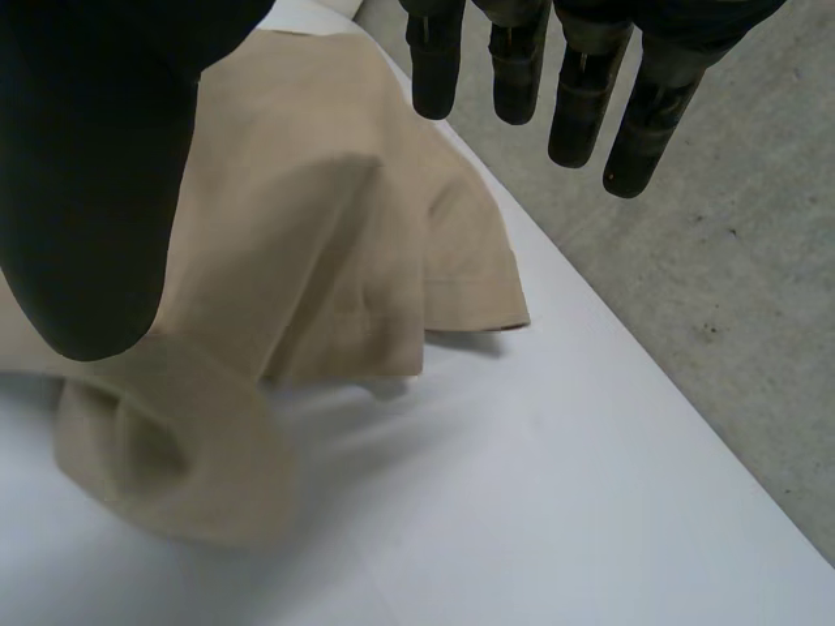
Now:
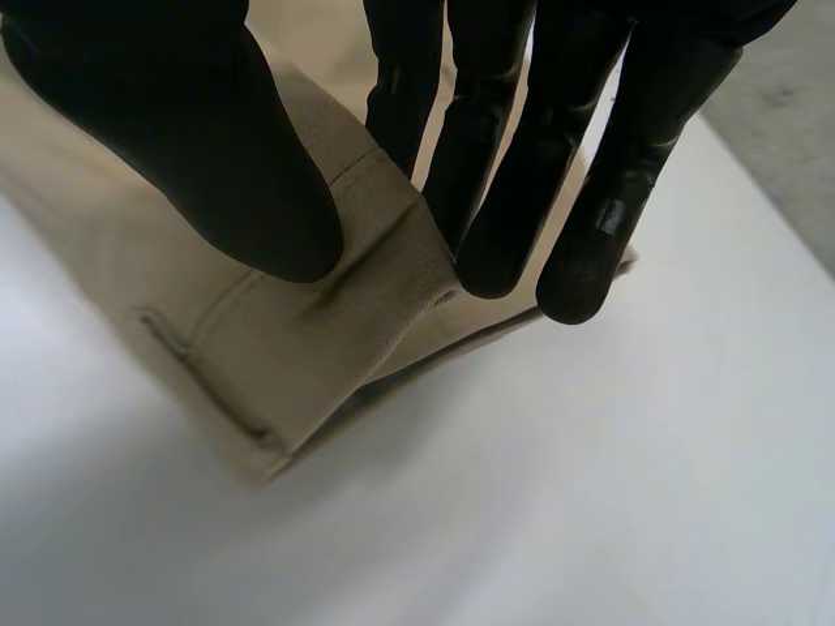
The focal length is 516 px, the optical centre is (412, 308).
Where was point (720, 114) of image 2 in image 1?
[657, 342]
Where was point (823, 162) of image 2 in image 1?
[758, 397]
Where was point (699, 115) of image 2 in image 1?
[637, 342]
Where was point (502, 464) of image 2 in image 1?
out of view
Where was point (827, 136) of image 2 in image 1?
[757, 373]
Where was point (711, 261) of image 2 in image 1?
[679, 515]
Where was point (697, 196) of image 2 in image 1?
[651, 434]
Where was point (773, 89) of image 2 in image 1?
[701, 326]
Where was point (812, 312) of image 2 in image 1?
[782, 563]
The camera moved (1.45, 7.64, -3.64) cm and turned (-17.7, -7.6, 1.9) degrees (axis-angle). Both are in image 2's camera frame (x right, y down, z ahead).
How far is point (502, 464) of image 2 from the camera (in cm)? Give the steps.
In image 1: out of view, so can't triangulate
Estimated depth ≈ 24.5 cm
